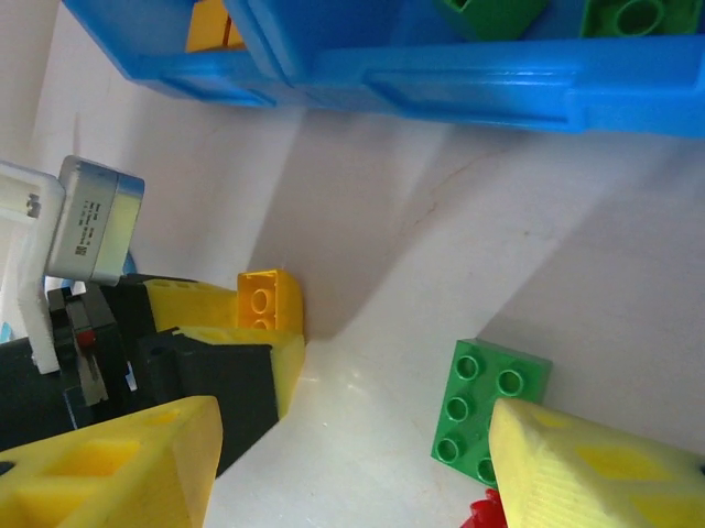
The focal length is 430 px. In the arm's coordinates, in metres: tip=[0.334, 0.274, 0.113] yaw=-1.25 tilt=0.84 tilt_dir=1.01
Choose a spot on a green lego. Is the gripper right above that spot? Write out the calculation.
Green lego: at (488, 371)
Going straight down, the gripper lands at: (480, 381)
Offset right in the picture: about 0.003 m
Offset up in the picture: about 0.004 m
Picture right, in the arm's axes = (cos(yaw), sin(yaw)) = (cos(-1.25), sin(-1.25)) = (0.315, -0.949)
Picture up, in the arm's axes = (-sin(yaw), cos(yaw)) = (0.949, 0.315)
Move = offset right * picture right + offset up * picture up = 0.003 * (0.315, -0.949) + 0.004 * (0.949, 0.315) = (0.005, -0.002) m
Target = tip + move = (0.334, 0.274) + (0.005, -0.002) = (0.339, 0.272) m
Length of the move = sqrt(0.005^2 + (-0.002)^2) = 0.005 m
Lined up (within 0.02 m)? 0.005 < 0.02, so yes
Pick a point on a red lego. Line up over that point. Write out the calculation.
Red lego: at (486, 512)
Going straight down, the gripper lands at: (480, 381)
Offset right in the picture: about 0.003 m
Offset up in the picture: about -0.042 m
Picture right, in the arm's axes = (cos(yaw), sin(yaw)) = (cos(-1.25), sin(-1.25)) = (0.315, -0.949)
Picture up, in the arm's axes = (-sin(yaw), cos(yaw)) = (0.949, 0.315)
Move = offset right * picture right + offset up * picture up = 0.003 * (0.315, -0.949) + (-0.042) * (0.949, 0.315) = (-0.039, -0.016) m
Target = tip + move = (0.334, 0.274) + (-0.039, -0.016) = (0.295, 0.258) m
Length of the move = sqrt((-0.039)^2 + (-0.016)^2) = 0.042 m
Lined up to begin with (within 0.02 m)? 0.042 >= 0.02, so no
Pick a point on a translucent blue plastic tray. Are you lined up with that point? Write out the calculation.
Translucent blue plastic tray: at (360, 55)
Going straight down, the gripper lands at: (480, 381)
Offset right in the picture: about -0.027 m
Offset up in the picture: about 0.120 m
Picture right, in the arm's axes = (cos(yaw), sin(yaw)) = (cos(-1.25), sin(-1.25)) = (0.315, -0.949)
Picture up, in the arm's axes = (-sin(yaw), cos(yaw)) = (0.949, 0.315)
Move = offset right * picture right + offset up * picture up = -0.027 * (0.315, -0.949) + 0.120 * (0.949, 0.315) = (0.105, 0.063) m
Target = tip + move = (0.334, 0.274) + (0.105, 0.063) = (0.439, 0.337) m
Length of the move = sqrt(0.105^2 + 0.063^2) = 0.122 m
Lined up (within 0.02 m)? 0.122 >= 0.02, so no
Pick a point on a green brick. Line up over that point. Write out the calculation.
Green brick: at (603, 15)
Going straight down, the gripper lands at: (480, 381)
Offset right in the picture: about 0.049 m
Offset up in the picture: about 0.122 m
Picture right, in the arm's axes = (cos(yaw), sin(yaw)) = (cos(-1.25), sin(-1.25)) = (0.315, -0.949)
Picture up, in the arm's axes = (-sin(yaw), cos(yaw)) = (0.949, 0.315)
Move = offset right * picture right + offset up * picture up = 0.049 * (0.315, -0.949) + 0.122 * (0.949, 0.315) = (0.131, -0.008) m
Target = tip + move = (0.334, 0.274) + (0.131, -0.008) = (0.465, 0.266) m
Length of the move = sqrt(0.131^2 + (-0.008)^2) = 0.131 m
Lined up to begin with (within 0.02 m)? 0.131 >= 0.02, so no
